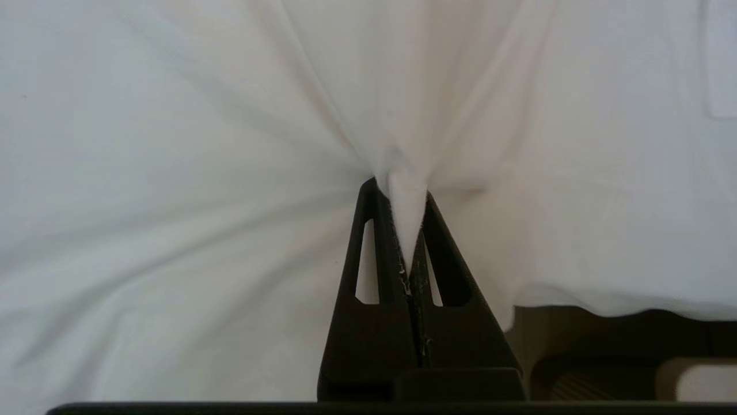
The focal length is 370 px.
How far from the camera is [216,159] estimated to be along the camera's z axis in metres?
0.169

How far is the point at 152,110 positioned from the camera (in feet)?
0.584

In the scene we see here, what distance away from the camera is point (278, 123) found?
0.169 metres

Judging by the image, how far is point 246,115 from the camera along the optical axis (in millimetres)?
170

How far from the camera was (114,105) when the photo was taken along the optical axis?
178 millimetres

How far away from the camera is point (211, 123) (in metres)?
0.171
